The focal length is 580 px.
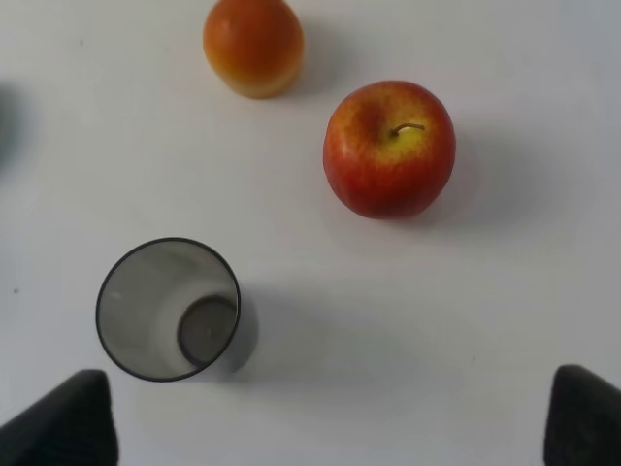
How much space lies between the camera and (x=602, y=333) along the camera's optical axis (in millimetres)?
363

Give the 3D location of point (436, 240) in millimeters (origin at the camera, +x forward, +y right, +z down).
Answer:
(382, 83, 2)

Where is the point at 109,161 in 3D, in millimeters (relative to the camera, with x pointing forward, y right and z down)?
(407, -138, -52)

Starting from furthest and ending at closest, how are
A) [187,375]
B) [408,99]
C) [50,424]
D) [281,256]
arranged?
[281,256]
[408,99]
[187,375]
[50,424]

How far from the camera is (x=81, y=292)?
1.257 ft

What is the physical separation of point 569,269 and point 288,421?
0.656ft

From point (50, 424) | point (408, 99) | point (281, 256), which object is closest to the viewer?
point (50, 424)

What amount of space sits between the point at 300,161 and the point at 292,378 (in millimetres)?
144

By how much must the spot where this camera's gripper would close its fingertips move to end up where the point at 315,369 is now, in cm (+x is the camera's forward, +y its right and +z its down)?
(24.4, 0.0, 5.2)

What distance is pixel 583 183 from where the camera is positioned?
1.274 feet

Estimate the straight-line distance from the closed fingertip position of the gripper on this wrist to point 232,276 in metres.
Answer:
0.163

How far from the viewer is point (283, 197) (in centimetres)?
39.4

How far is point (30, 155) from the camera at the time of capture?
0.410 m

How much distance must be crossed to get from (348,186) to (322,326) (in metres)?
0.093

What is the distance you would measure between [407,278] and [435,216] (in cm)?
4.6

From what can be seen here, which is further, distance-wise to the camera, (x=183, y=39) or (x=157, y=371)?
(x=183, y=39)

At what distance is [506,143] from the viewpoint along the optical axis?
398 mm

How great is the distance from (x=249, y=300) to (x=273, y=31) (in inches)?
6.78

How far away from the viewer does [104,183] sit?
40.3 cm

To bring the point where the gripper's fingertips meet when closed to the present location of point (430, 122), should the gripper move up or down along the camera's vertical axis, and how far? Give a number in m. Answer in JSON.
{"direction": "up", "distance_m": 0.095}

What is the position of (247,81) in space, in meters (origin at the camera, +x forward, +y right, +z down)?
(0.388, -0.040, -0.103)

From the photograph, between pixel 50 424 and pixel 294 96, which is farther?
pixel 294 96

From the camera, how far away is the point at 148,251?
0.289 metres

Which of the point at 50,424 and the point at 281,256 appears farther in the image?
the point at 281,256

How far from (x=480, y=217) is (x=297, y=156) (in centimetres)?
12.9

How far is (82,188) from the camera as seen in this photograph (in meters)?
0.402

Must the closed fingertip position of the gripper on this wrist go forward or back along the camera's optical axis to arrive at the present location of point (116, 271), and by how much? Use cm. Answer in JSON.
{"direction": "forward", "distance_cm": 16.2}
